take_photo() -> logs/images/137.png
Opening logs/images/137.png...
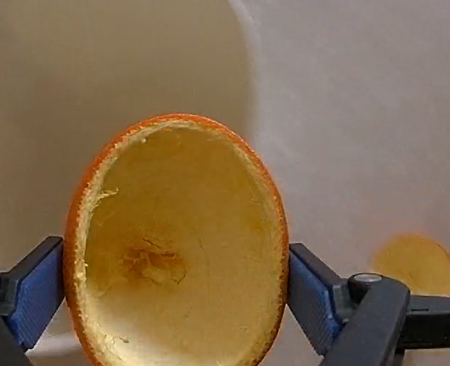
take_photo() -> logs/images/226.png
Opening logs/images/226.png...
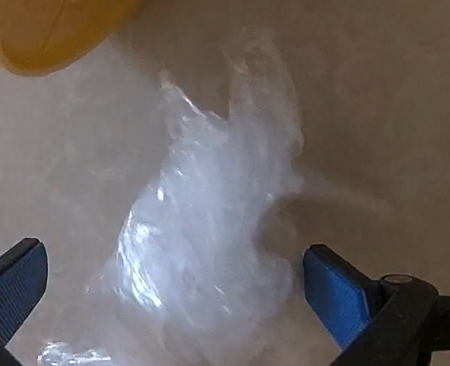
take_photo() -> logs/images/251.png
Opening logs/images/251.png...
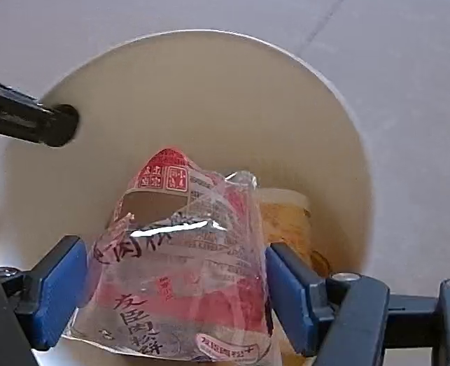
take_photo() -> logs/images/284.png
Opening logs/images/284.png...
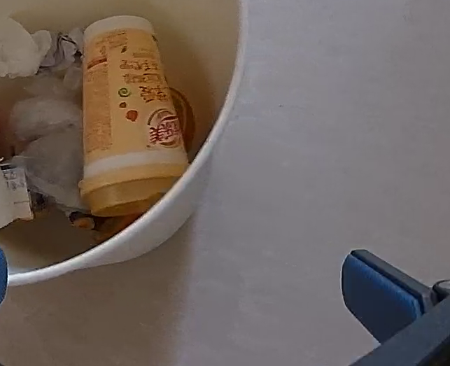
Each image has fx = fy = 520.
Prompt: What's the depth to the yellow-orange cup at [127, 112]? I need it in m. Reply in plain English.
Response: It's roughly 0.316 meters from the lens.

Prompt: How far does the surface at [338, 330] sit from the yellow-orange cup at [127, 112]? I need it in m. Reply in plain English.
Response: It comes to 0.260 meters.

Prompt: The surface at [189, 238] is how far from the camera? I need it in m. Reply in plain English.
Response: 0.435 meters or so.

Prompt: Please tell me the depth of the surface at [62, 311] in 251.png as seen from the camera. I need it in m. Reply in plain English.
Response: The surface at [62, 311] in 251.png sits about 0.103 meters away.

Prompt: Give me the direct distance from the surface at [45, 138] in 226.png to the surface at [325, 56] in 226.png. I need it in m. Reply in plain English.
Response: Straight line: 0.101 meters.

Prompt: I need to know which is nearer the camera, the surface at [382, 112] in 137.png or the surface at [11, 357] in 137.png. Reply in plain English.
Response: That would be the surface at [11, 357] in 137.png.

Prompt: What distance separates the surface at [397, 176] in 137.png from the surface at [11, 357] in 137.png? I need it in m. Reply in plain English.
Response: approx 0.458 meters

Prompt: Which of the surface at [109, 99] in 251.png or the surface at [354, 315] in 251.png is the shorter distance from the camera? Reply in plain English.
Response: Pretty sure it's the surface at [354, 315] in 251.png.

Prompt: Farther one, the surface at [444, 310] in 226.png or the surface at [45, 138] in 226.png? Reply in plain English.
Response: The surface at [45, 138] in 226.png is farther.

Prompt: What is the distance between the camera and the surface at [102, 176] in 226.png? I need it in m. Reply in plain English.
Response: Around 0.178 meters.

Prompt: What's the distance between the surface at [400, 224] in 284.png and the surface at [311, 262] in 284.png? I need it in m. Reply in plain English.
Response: I get 0.088 meters.

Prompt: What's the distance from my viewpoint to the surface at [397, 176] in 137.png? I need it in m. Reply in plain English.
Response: Approximately 0.480 meters.

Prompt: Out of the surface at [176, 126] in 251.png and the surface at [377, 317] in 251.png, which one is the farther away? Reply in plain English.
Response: The farther one is the surface at [176, 126] in 251.png.

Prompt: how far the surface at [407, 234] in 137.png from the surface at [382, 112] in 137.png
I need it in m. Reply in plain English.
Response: Around 0.124 meters.

